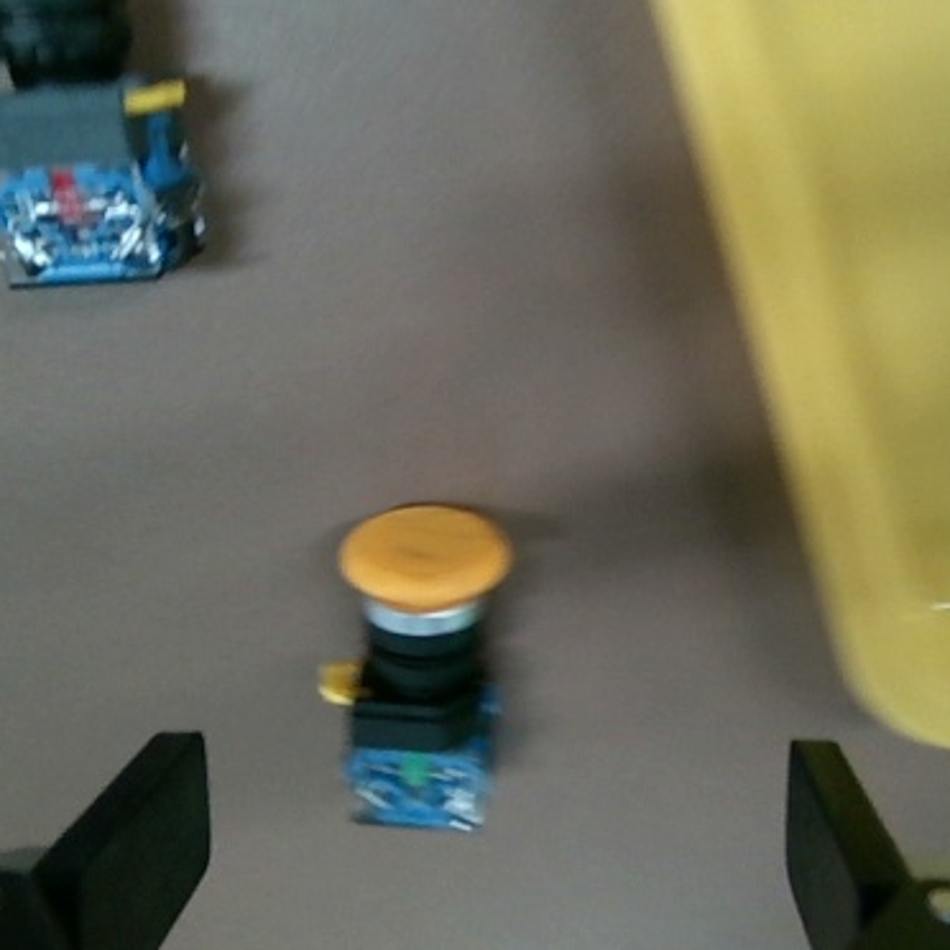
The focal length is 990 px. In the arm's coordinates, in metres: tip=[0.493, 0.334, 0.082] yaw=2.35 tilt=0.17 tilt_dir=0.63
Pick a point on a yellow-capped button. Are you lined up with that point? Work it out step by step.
Yellow-capped button: pixel (425, 665)
Spot straight below the gripper: (535, 541)
Error right in the picture ≈ -0.025 m
Error up in the picture ≈ -0.019 m
Picture right, in the arm's axes = (cos(yaw), sin(yaw)) = (cos(2.35), sin(2.35)) = (-0.703, 0.711)
Picture up, in the arm's axes = (-sin(yaw), cos(yaw)) = (-0.711, -0.703)
Move = error right × picture right + error up × picture up = -0.025 × (-0.703, 0.711) + (-0.019) × (-0.711, -0.703) = (0.031, -0.004) m
New position = tip + move = (0.493, 0.334) + (0.031, -0.004) = (0.524, 0.330) m
Length of the move = √(0.031² + (-0.004)²) = 0.031 m
Lined up (within 0.02 m)? 0.031 ≥ 0.02, so no
